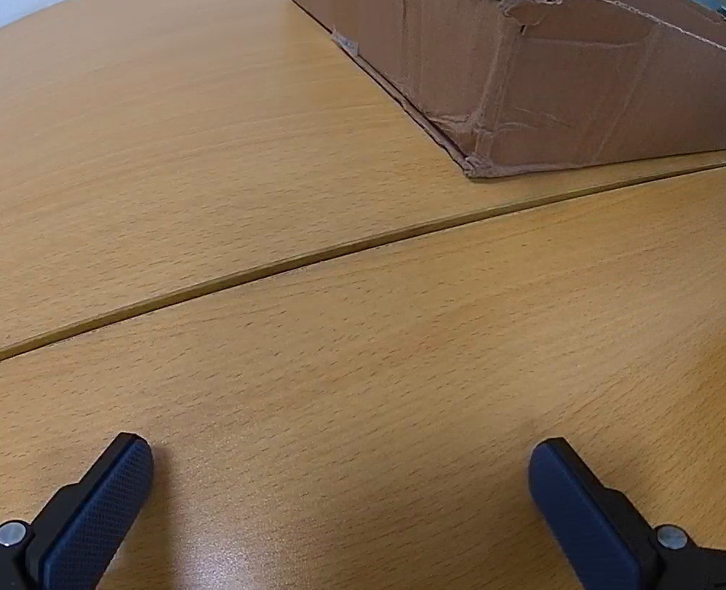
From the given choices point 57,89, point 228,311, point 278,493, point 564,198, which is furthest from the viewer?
point 57,89

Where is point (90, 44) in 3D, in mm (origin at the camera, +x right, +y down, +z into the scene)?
(-271, -258, 338)

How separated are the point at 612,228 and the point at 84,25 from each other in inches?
22.73

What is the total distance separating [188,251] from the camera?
16.7 centimetres

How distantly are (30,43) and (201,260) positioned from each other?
0.521 m

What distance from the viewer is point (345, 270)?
0.165m

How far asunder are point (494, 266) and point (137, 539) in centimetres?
15.6

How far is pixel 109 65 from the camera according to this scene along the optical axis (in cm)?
29.0

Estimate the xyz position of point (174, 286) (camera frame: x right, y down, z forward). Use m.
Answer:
(-0.070, -0.003, 0.157)

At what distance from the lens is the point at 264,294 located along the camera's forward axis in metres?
0.156

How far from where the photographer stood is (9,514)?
0.323 ft

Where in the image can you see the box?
(555, 95)

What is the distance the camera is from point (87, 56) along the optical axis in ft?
1.029

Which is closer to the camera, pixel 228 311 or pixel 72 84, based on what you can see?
pixel 228 311

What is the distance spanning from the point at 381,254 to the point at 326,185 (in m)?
0.045

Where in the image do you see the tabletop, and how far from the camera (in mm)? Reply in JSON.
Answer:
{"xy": [118, 182], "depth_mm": 192}

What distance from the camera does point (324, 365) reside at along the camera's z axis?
5.58 inches

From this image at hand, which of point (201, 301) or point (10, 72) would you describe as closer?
point (201, 301)

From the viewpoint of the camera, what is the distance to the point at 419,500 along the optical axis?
11.7 cm
